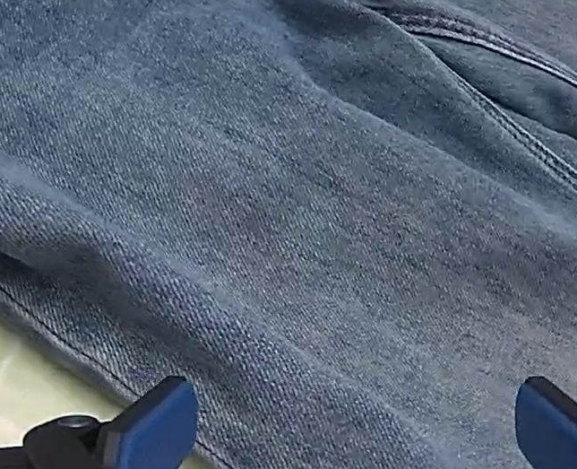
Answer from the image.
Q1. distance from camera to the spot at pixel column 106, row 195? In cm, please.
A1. Approximately 20.1cm

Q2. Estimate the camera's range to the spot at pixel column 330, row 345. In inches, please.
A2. Approximately 8.2in

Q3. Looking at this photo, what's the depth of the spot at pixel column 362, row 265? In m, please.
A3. Approximately 0.217m

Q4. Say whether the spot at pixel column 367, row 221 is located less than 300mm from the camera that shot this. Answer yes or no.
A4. Yes

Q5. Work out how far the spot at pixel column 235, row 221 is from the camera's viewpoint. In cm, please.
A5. Approximately 21.0cm

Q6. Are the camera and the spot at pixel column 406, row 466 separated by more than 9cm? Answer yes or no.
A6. Yes

